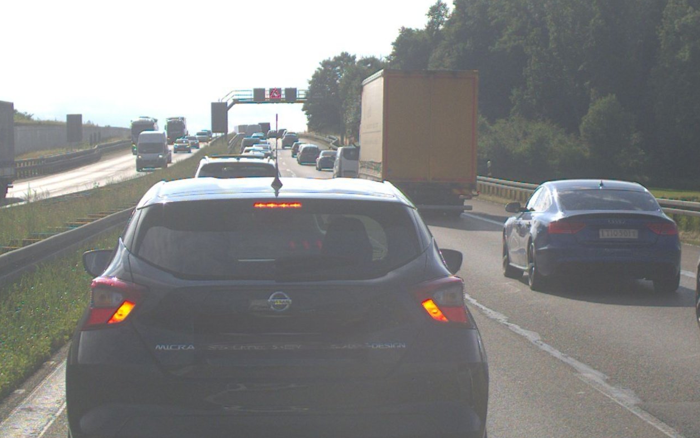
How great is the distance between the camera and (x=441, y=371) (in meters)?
7.50

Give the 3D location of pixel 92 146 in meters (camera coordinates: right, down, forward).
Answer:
(-1.01, -0.28, 7.47)

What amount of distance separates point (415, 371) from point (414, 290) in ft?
1.08

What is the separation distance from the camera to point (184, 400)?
757cm

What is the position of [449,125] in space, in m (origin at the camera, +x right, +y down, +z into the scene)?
(2.65, -2.48, 50.93)

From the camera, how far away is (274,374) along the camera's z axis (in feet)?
24.1

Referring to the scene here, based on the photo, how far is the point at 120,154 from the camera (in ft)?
24.5

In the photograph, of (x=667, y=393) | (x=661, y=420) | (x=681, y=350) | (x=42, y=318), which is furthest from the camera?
(x=681, y=350)

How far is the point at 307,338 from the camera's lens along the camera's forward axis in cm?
743

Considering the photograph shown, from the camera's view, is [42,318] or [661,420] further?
[42,318]

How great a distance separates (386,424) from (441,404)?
23 cm

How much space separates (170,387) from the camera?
741cm

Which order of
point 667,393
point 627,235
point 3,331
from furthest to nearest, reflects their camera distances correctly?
point 627,235, point 3,331, point 667,393

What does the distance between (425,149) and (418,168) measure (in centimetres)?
56

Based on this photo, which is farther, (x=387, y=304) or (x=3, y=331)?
(x=3, y=331)

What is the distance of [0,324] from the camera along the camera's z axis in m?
14.4

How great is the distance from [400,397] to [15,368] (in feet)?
20.1

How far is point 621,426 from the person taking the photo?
11.3 m

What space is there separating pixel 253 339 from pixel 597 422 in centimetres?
450

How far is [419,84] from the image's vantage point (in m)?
50.8

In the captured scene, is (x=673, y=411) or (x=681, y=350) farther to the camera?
(x=681, y=350)

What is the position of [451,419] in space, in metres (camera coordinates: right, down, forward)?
(0.40, 0.77, 7.41)

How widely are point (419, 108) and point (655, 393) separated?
38094 mm
